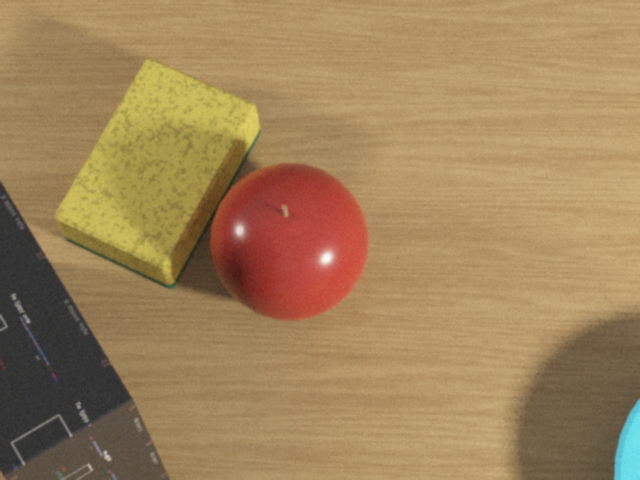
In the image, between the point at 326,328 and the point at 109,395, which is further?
the point at 326,328

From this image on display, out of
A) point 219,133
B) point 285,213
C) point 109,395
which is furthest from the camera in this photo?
point 219,133

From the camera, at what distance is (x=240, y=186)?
1.013 meters

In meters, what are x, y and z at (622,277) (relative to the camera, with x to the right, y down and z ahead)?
(0.162, 0.020, 1.054)

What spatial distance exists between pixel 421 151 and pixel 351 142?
0.039 m

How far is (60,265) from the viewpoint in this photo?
1070 millimetres

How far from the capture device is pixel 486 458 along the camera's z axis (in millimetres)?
1021

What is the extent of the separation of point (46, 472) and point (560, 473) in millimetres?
353

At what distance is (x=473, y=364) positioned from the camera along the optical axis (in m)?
1.040

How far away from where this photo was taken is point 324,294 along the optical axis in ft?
3.291

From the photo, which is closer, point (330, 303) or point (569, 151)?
point (330, 303)

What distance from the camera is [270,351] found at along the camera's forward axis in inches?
41.22

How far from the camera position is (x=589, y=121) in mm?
1087

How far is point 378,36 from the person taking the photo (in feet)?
3.647

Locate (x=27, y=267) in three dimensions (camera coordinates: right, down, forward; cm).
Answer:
(-11.2, 1.1, 75.5)

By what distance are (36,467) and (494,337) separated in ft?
1.205

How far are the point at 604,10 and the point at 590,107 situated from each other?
6.1 centimetres
